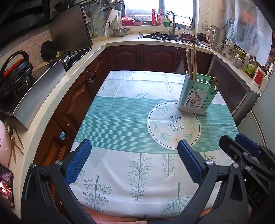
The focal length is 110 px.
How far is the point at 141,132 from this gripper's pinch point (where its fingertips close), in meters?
0.24

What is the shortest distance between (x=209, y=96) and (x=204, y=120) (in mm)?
109

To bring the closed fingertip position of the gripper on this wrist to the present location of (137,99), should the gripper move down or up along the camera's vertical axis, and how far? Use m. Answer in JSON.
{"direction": "up", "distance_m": 0.077}

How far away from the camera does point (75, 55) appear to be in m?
0.69

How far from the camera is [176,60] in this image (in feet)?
3.64

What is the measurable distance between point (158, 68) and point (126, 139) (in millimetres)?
1100

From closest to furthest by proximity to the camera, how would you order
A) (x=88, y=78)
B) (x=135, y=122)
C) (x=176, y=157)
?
(x=176, y=157) → (x=135, y=122) → (x=88, y=78)

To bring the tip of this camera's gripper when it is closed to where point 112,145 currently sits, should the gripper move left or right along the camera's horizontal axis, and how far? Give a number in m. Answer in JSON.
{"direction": "left", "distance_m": 0.074}

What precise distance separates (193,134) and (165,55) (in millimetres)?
1033

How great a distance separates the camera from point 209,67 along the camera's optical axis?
1078 millimetres

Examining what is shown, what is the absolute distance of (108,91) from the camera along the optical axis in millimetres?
518

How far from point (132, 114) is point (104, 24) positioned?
1.21 meters

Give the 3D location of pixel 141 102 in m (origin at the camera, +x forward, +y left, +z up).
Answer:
(0.464, -0.029, 0.026)

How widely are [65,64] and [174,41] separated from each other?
114.7 centimetres

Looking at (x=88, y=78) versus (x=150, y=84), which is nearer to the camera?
(x=150, y=84)

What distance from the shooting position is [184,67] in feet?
3.80

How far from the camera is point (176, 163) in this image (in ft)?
0.94

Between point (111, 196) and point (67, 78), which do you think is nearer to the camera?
point (111, 196)

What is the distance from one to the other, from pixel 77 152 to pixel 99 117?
1.127 feet

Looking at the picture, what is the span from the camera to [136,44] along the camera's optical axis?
3.347ft

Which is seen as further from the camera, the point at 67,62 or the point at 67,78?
the point at 67,62

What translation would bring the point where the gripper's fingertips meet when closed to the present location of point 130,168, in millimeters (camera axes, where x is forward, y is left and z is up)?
(154, 13, -144)

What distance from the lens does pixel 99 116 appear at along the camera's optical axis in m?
0.42

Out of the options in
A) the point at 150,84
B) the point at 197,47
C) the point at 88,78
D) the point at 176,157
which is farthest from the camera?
the point at 197,47

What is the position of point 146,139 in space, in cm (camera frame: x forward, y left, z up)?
(34.8, -4.2, -10.5)

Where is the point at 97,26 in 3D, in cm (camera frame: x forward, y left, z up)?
(96.4, 45.5, 100.4)

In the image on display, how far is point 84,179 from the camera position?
251mm
